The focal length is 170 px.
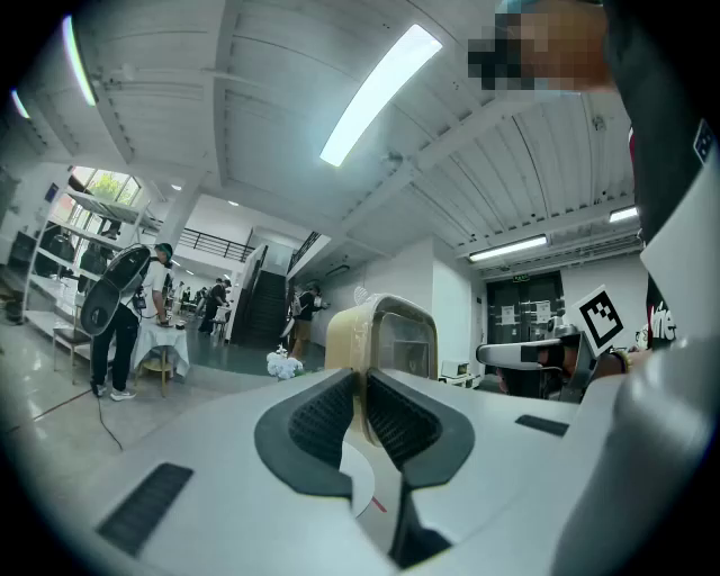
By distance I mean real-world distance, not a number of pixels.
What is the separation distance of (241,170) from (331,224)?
5.360 ft

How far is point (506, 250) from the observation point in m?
2.145

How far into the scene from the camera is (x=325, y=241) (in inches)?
134.70

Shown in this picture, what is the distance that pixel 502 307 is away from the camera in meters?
3.868

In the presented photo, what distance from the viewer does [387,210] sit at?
2.533 metres

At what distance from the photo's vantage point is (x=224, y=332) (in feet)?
11.371

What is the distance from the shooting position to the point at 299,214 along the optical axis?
8.373 feet

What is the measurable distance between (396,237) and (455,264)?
1349 millimetres

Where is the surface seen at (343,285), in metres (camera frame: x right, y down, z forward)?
(-0.448, -0.050, 5.118)

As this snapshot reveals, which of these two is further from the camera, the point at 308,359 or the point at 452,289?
the point at 308,359

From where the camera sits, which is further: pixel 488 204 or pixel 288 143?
pixel 488 204

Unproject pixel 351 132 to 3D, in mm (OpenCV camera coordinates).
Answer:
(-52, -1160, 1023)

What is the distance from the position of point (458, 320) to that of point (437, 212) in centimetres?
205.2

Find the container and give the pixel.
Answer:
[384, 338]

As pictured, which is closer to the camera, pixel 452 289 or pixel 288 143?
pixel 288 143

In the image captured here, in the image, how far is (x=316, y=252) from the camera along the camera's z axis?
3848mm

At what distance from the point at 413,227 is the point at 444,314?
1618 millimetres

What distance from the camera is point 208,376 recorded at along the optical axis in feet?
5.386
